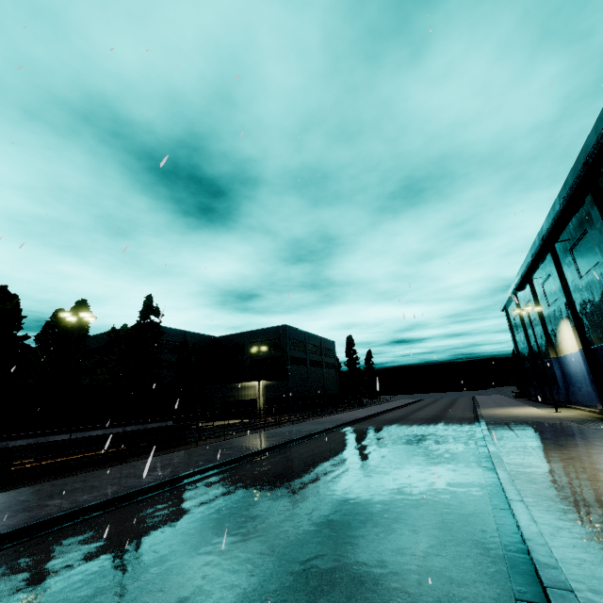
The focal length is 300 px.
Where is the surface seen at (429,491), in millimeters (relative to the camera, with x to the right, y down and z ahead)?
(3953, 5879, 9336)

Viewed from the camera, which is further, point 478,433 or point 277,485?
point 478,433

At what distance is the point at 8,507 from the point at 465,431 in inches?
932

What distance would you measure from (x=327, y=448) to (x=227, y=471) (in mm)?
6546

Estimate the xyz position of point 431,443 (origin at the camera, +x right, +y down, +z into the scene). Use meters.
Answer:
(7.40, 8.10, 17.22)

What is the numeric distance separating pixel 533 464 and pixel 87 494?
51.4ft

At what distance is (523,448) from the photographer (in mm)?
13031

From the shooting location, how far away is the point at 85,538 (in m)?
7.57

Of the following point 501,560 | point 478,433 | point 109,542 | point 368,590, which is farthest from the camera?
point 478,433

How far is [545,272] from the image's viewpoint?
31.2 meters

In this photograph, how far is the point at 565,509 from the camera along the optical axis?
22.3ft

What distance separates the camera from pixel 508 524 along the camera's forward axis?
668cm

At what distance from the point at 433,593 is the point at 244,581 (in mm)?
3167

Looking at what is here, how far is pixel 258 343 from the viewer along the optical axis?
5641cm

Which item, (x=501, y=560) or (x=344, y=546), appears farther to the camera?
(x=344, y=546)

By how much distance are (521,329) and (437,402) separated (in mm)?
21633

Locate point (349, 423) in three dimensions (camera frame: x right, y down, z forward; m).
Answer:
(4.70, 12.05, 29.78)

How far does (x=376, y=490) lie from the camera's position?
9750 mm

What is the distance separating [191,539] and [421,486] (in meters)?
7.06

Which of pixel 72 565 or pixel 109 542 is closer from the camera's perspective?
pixel 72 565

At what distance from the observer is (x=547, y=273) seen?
101 ft

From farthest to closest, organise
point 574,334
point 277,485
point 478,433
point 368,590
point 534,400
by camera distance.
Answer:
point 534,400
point 574,334
point 478,433
point 277,485
point 368,590

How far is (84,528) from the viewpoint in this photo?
8.23 m
